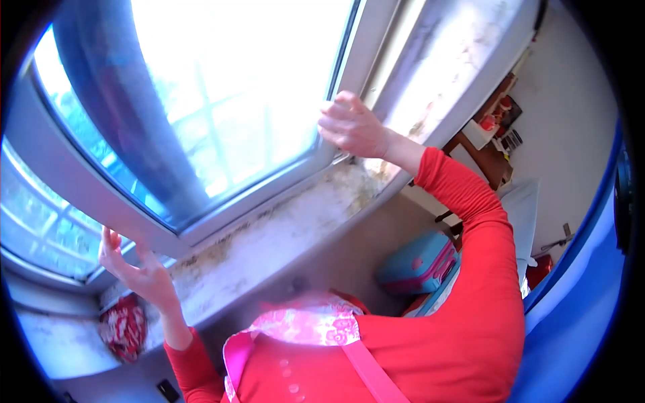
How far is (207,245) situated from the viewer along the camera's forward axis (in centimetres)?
40.0

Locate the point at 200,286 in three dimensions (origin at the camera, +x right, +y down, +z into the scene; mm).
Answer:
(-242, 182, 366)

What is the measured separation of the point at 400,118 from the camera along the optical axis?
37.6 centimetres

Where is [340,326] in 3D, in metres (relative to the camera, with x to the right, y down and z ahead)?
(0.034, 0.162, 0.232)

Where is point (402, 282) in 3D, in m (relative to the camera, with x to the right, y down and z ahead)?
(0.476, 0.438, 0.987)

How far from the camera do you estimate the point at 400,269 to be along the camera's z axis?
101.2 cm

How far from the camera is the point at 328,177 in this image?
0.533 m

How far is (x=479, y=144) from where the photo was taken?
3.395 feet

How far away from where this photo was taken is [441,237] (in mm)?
1061

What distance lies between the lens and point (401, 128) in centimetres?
38.6

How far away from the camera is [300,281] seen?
3.847 feet

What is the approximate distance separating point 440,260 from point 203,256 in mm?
1016

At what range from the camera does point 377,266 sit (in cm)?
113.7
